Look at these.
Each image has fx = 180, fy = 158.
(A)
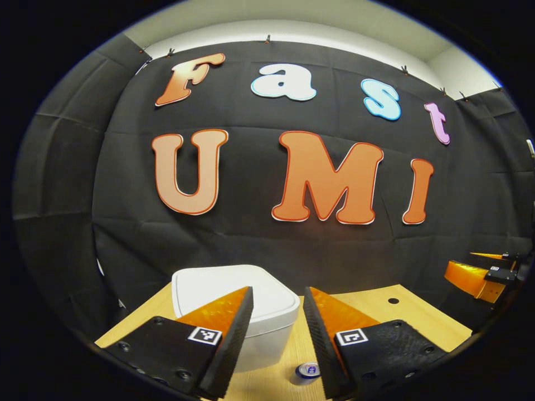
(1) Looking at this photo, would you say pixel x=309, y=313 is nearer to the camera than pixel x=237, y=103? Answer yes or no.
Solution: Yes.
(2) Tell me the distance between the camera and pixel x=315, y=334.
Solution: 7.7cm.
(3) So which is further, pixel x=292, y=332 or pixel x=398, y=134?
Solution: Pixel x=398, y=134.
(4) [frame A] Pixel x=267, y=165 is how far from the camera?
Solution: 56.5cm.
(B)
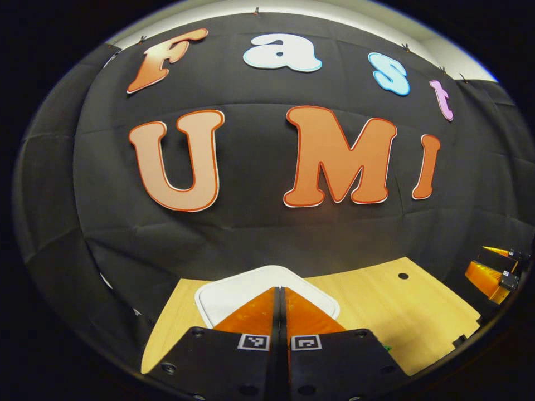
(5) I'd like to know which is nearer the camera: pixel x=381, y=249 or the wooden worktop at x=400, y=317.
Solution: The wooden worktop at x=400, y=317.
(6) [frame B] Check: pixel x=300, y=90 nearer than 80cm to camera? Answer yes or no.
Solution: Yes.
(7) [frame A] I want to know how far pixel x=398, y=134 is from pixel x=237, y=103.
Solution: 62.9cm.
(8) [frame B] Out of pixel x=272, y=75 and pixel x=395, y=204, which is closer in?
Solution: Pixel x=272, y=75.
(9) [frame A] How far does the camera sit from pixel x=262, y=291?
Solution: 30.4cm.
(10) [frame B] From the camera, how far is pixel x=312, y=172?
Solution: 49.7cm.
